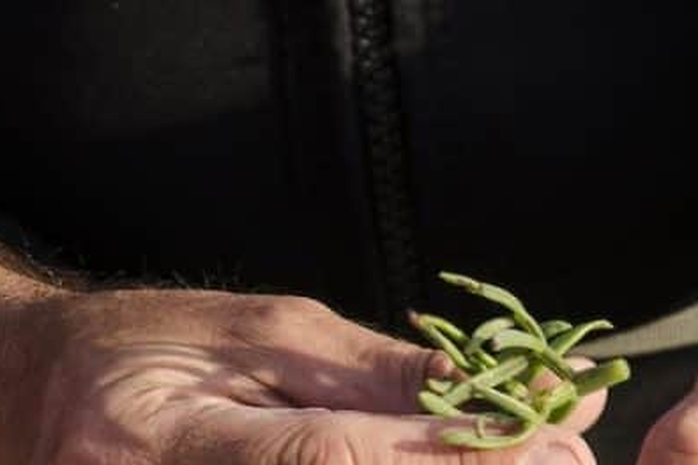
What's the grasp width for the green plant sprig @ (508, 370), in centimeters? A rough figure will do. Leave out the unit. 4
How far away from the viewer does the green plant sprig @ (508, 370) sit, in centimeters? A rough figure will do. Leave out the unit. 65
